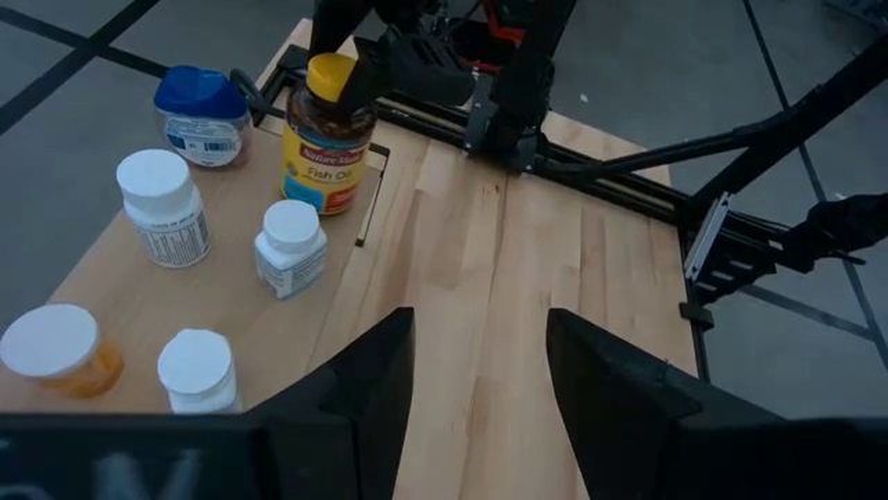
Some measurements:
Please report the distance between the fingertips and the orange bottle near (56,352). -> 282 millimeters.
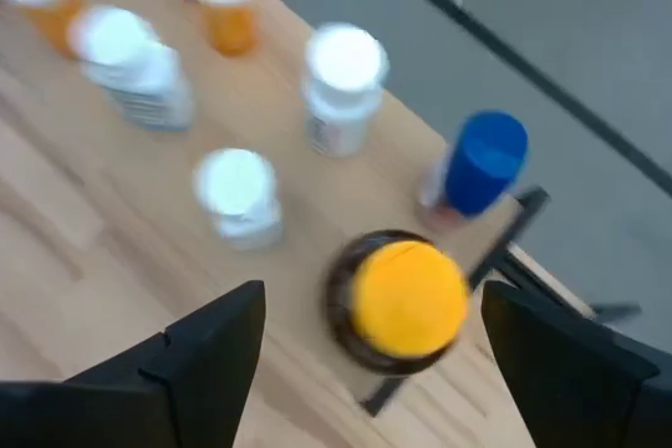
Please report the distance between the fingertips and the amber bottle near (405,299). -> 57 millimeters.
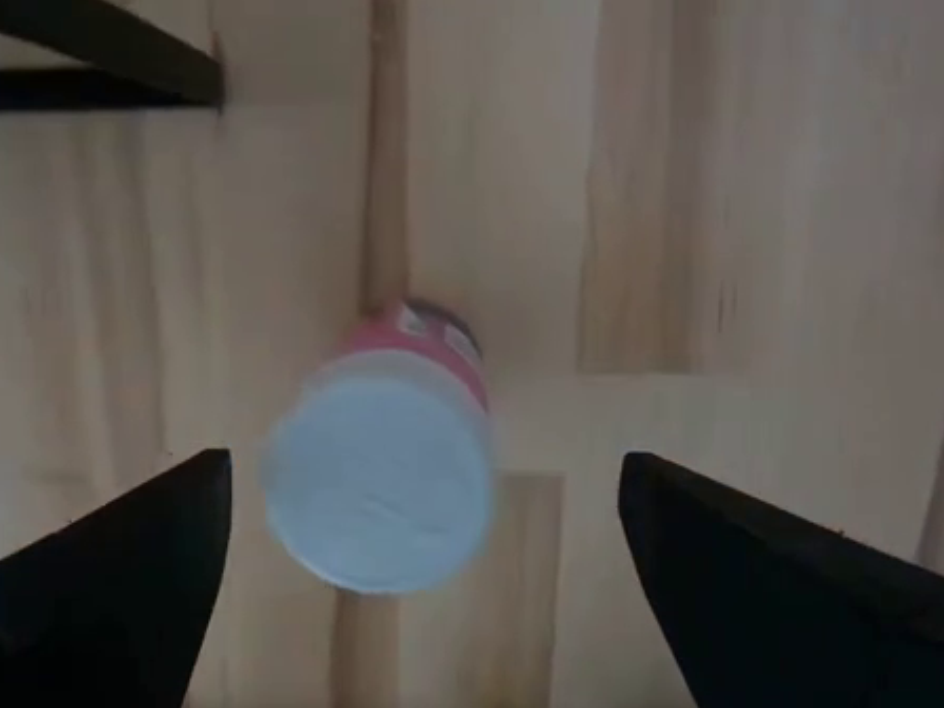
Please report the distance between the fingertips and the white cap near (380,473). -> 12 millimeters.
